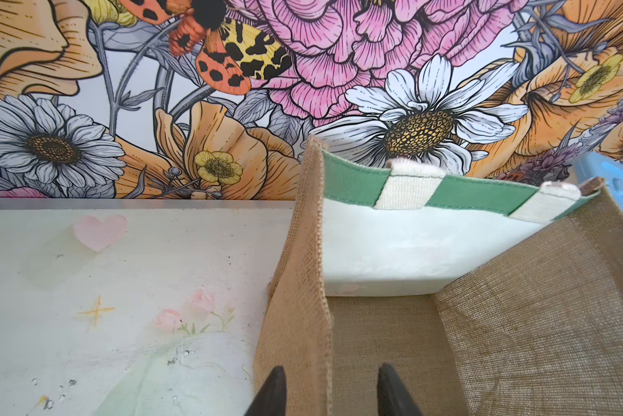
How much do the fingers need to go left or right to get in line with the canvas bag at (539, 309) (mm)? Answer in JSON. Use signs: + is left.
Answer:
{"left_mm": -197}
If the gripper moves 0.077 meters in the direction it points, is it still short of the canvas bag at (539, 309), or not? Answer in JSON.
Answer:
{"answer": true}
